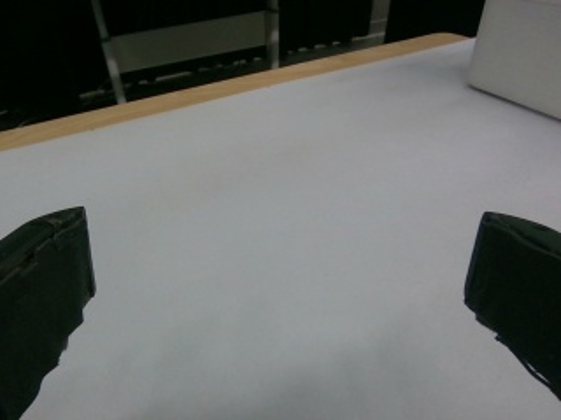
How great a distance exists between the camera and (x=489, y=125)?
0.367 metres

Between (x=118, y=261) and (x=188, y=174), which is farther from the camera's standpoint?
(x=188, y=174)

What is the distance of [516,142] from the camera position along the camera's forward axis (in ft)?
1.123

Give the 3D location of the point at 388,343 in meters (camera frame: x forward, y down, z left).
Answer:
(0.190, 0.065, -0.052)

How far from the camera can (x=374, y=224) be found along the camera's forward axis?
258 mm

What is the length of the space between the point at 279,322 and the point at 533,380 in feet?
0.376

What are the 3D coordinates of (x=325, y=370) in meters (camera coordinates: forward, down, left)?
(0.178, 0.074, -0.020)

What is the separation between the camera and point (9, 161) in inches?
12.40

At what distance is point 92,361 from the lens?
176 millimetres

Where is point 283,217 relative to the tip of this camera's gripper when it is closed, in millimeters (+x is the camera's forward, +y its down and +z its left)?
(148, -2, -3)

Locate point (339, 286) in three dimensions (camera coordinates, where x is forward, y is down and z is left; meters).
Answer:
(0.217, 0.043, -0.032)

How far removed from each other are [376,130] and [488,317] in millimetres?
289

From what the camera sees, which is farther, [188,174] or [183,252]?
[188,174]

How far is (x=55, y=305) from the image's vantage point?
0.069m

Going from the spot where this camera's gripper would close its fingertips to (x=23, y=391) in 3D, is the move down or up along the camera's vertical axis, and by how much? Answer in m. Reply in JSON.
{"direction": "down", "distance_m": 0.023}

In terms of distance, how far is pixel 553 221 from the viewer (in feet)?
0.862

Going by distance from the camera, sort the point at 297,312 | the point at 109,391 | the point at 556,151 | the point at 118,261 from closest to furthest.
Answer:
the point at 109,391
the point at 297,312
the point at 118,261
the point at 556,151

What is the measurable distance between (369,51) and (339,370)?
1.776 feet

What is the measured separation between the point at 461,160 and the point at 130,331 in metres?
0.278

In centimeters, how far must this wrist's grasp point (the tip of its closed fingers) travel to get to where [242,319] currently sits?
9.9

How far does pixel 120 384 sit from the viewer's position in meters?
0.168

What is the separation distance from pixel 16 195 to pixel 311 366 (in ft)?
0.838

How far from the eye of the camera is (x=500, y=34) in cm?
38.1

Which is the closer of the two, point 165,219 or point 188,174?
point 165,219

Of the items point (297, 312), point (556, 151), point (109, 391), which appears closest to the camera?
point (109, 391)

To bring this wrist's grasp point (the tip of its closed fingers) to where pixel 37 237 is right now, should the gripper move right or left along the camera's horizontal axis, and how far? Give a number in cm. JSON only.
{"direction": "left", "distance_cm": 4.4}

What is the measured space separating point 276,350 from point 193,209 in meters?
0.124
